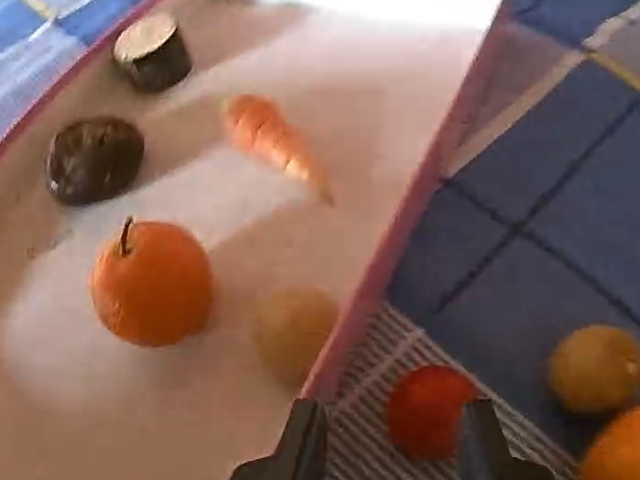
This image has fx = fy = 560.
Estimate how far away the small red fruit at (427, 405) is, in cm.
15.5
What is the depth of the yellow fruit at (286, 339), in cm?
15.5
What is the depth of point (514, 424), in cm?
15.6
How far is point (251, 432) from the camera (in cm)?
15.5
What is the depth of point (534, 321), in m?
0.174
